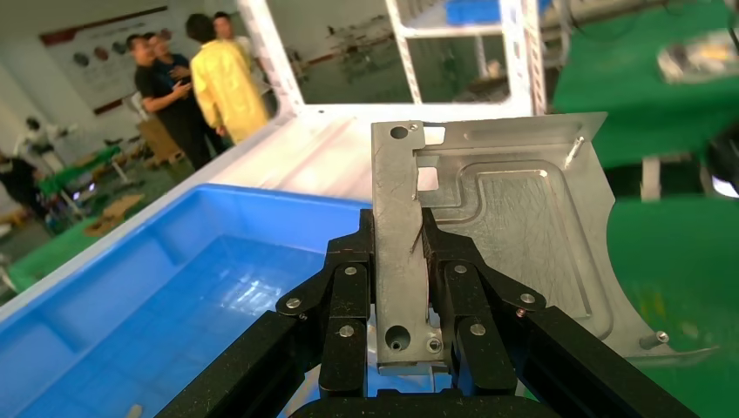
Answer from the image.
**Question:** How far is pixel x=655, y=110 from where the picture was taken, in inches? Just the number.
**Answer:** 44.6

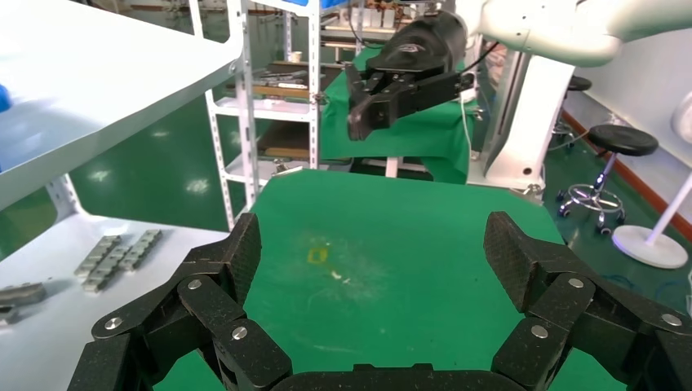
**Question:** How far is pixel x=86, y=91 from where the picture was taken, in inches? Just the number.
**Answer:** 14.8

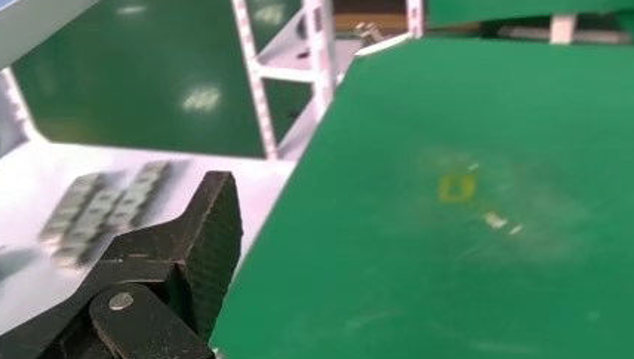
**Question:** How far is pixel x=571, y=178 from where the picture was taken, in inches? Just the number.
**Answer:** 22.1

